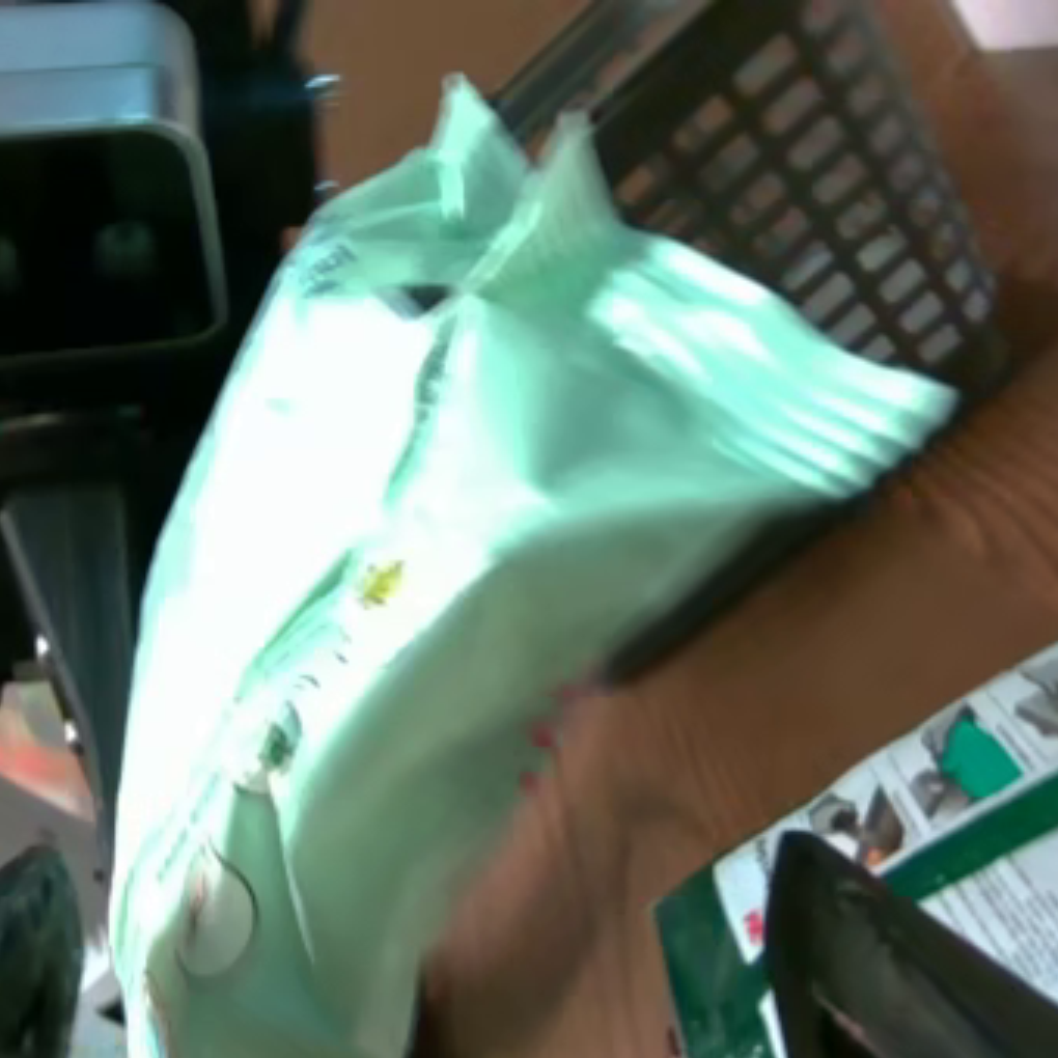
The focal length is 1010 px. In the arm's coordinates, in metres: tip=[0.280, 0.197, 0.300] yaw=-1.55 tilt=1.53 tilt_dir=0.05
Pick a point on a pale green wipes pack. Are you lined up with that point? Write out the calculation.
Pale green wipes pack: at (409, 549)
Where the gripper would land, going straight down: below the picture
Gap right in the picture ~ 0.025 m
Gap up in the picture ~ 0.007 m
Picture right, in the arm's axes = (cos(yaw), sin(yaw)) = (cos(-1.55), sin(-1.55)) = (0.021, -1.000)
Picture up, in the arm's axes = (-sin(yaw), cos(yaw)) = (1.000, 0.021)
Move = gap right * picture right + gap up * picture up = 0.025 * (0.021, -1.000) + 0.007 * (1.000, 0.021) = (0.008, -0.025) m
New position = tip + move = (0.280, 0.197) + (0.008, -0.025) = (0.288, 0.172) m
Length of the move = sqrt(0.008**2 + (-0.025)**2) = 0.026 m
Lined up (within 0.02 m)? 0.026 >= 0.02, so no
